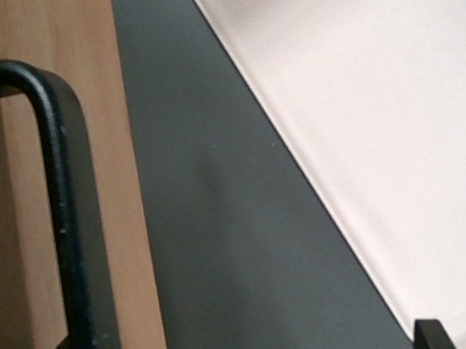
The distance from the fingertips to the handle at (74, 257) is 6.1cm.
